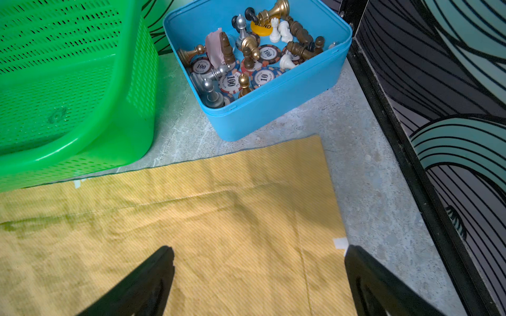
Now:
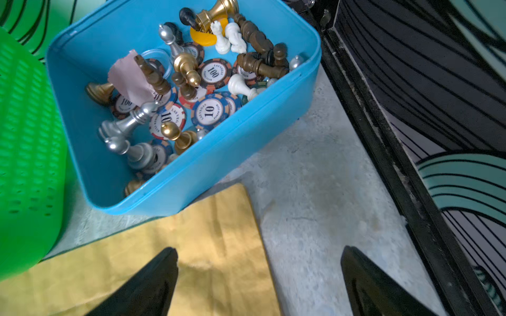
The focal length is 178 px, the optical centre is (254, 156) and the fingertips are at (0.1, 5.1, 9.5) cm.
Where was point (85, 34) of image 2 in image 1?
[184, 15]
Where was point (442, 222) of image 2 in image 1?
[425, 176]
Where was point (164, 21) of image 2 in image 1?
[234, 15]
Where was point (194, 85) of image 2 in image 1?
[255, 58]
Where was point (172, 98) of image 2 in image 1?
[236, 67]
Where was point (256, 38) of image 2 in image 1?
[301, 32]
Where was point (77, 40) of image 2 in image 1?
[179, 18]
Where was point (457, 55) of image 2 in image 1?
[438, 52]
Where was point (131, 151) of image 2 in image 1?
[212, 93]
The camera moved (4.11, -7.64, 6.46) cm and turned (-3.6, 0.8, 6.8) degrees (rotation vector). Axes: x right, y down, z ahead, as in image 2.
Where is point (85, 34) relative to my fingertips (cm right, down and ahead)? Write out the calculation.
Same point in image 1: (184, 15)
Lens distortion: small
Without the rotation = (184, 15) rotated by (3.6, -0.8, -6.8) degrees = (159, 5)
Parallax in x = 159 − 85 = 74 px
Pixels from centre = 159 − 254 = -95 px
Depth = (focal length × move right − pixels from centre × move ahead) ÷ parallax = (178 × 4.11 − (-95) × 6.46) ÷ 74 = (731.58 − (-613.7)) ÷ 74 = 1345.28 ÷ 74 = 18.2 cm
Right of the camera ≈ -17.4 cm
Down from the camera ≈ -11.8 cm
Offset = (right, down, depth) − fingertips = (-17.4, -11.8, 18.2) − (0.1, 5.1, 9.5) = (-17.5, -16.9, 8.7) cm
If I closed now, would that point be between the fingertips? no
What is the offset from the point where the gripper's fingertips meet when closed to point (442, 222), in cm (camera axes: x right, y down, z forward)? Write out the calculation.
Same point in image 1: (425, 176)
Lens distortion: small
Without the rotation = (425, 176) rotated by (3.6, -0.8, -6.8) degrees = (421, 145)
Parallax in y = 145 − 222 = -77 px
Pixels from centre = 145 − 156 = -11 px
Depth = (focal length × move down − pixels from centre × move ahead) ÷ parallax = (178 × (-7.64) − (-11) × 6.46) ÷ (-77) = (-1359.92 − (-71.06)) ÷ (-77) = -1288.86 ÷ (-77) = 16.7 cm
Right of the camera ≈ 17.7 cm
Down from the camera ≈ 5.8 cm
Offset = (right, down, depth) − fingertips = (17.7, 5.8, 16.7) − (0.1, 5.1, 9.5) = (17.6, 0.7, 7.2) cm
If I closed now, would that point be between the fingertips? no
